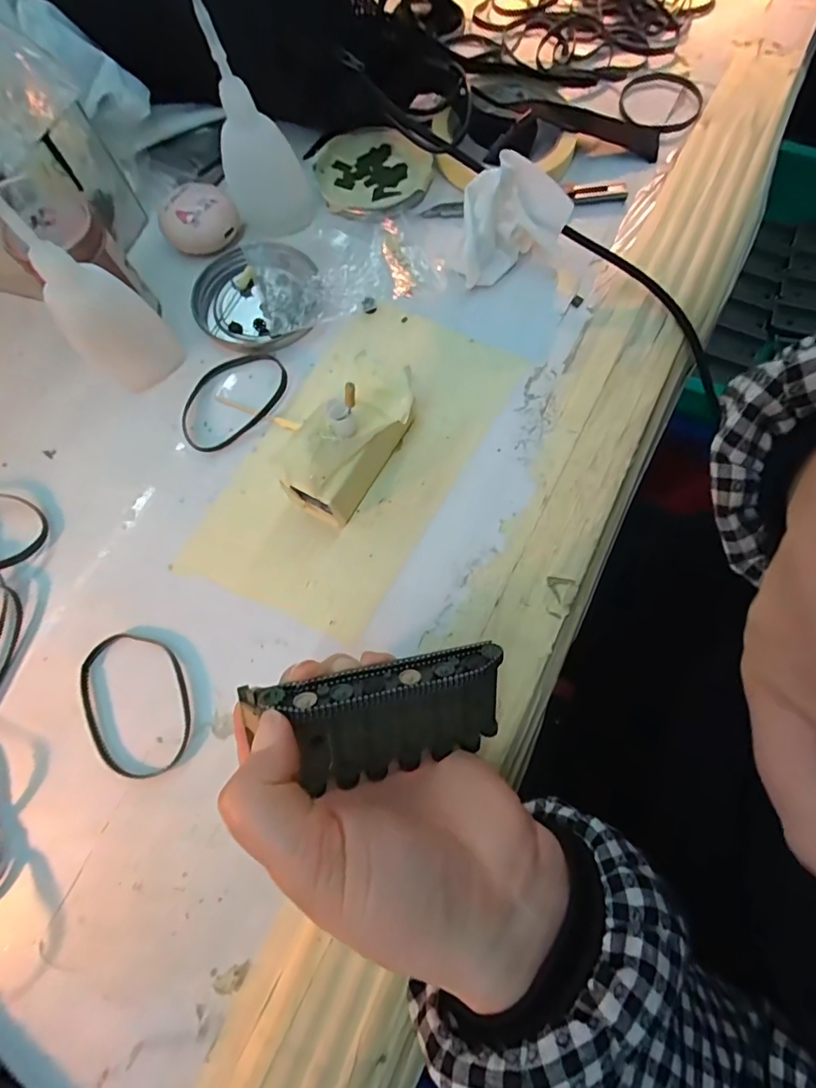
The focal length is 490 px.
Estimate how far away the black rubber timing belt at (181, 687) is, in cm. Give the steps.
Edges: (135, 634), (135, 780)
Real size ≈ 6.9 cm
Apparent size = 780 - 634 = 146 px
Distance from the camera = focal length × real size / apparent size = 490 × 6.9 / 146 = 23.2 cm
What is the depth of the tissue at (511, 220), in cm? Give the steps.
Edges: (504, 150), (504, 275)
Real size ≈ 7.6 cm
Apparent size = 275 - 150 = 125 px
Distance from the camera = focal length × real size / apparent size = 490 × 7.6 / 125 = 29.8 cm
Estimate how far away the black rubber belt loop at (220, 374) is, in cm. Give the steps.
Edges: (184, 439), (279, 360)
Real size ≈ 7.2 cm
Apparent size = √((279 - 184)² + (439 - 360)²) = 124 px
Distance from the camera = focal length × real size / apparent size = 490 × 7.2 / 124 = 28.5 cm
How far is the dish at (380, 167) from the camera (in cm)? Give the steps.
Edges: (312, 170), (433, 170)
Real size ≈ 8.4 cm
Apparent size = 433 - 312 = 121 px
Distance from the camera = focal length × real size / apparent size = 490 × 8.4 / 121 = 34.0 cm
